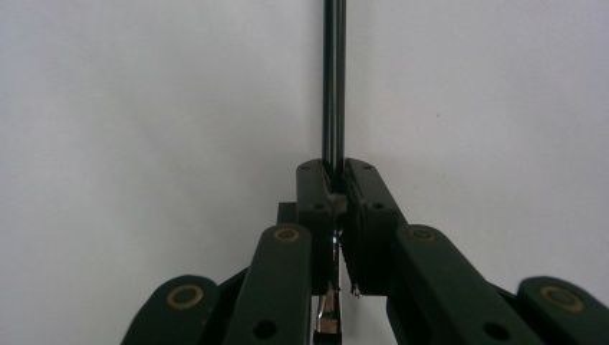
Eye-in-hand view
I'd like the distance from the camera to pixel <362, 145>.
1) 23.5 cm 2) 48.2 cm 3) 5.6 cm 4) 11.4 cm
4) 11.4 cm
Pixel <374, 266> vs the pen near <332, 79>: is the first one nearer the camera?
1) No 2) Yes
2) Yes
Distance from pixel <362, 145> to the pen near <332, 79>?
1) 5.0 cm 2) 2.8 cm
2) 2.8 cm
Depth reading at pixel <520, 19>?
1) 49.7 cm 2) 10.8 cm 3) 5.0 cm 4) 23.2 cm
2) 10.8 cm
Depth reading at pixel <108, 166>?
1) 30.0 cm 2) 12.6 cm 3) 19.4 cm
2) 12.6 cm
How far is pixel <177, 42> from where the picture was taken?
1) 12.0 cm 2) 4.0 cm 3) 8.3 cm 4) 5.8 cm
1) 12.0 cm
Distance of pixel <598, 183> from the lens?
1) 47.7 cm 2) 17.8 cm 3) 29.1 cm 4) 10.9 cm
4) 10.9 cm
